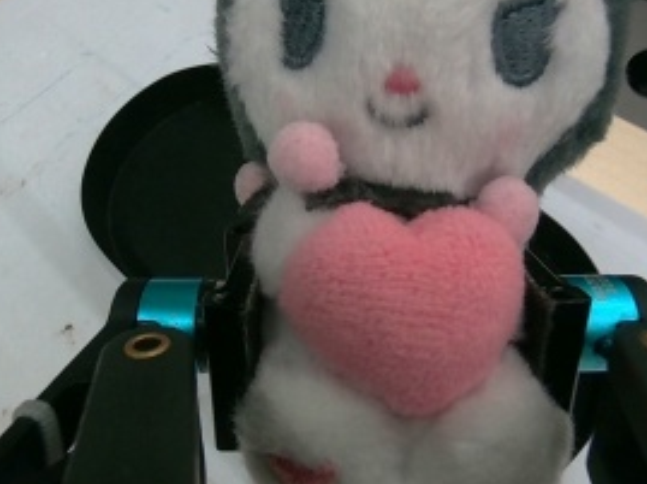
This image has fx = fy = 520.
Within the camera frame, is the pink heart situated up or down from the small plush toy?
down
In terms of width, is the pink heart smaller than 50 mm? Reply YES or NO.
YES
Camera stays still; the small plush toy moves. Right or left to be horizontally centred?
left
